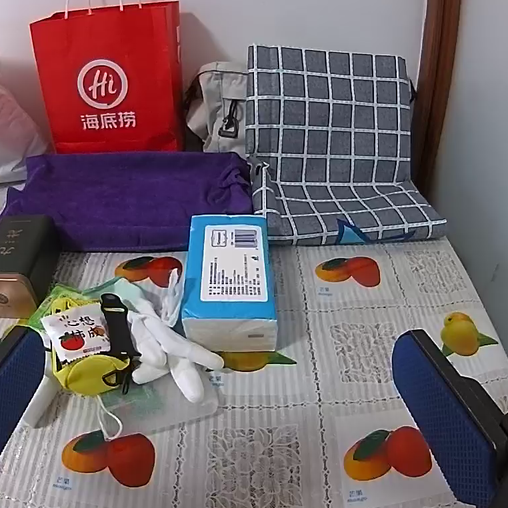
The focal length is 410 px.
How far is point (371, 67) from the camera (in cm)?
59.5
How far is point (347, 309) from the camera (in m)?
0.435
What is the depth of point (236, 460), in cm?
29.9
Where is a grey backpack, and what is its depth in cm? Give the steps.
Position in the image: (216, 95)
Endpoints: (214, 152), (216, 62)
Span in pixels = √((216 - 214)² + (152 - 62)²) = 90 px
Physical span ≈ 14.9 cm
Depth = focal length × physical span / span in pixels = 410 × 14.9 / 90 = 67.9 cm
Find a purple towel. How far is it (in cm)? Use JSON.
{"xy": [138, 200], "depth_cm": 61.2}
